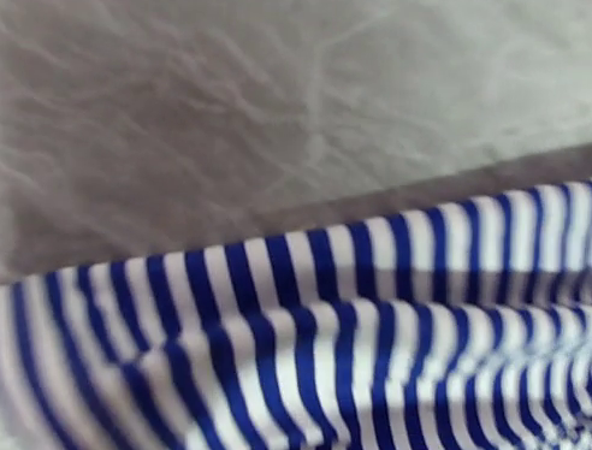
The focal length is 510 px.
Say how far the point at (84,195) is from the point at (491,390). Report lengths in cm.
~12.0 cm

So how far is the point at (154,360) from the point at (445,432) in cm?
~8.4 cm

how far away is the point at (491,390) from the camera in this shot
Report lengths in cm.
~13.2 cm

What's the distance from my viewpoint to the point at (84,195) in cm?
~10.6 cm

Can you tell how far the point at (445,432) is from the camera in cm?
~13.3 cm

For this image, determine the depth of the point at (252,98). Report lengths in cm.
~10.7 cm

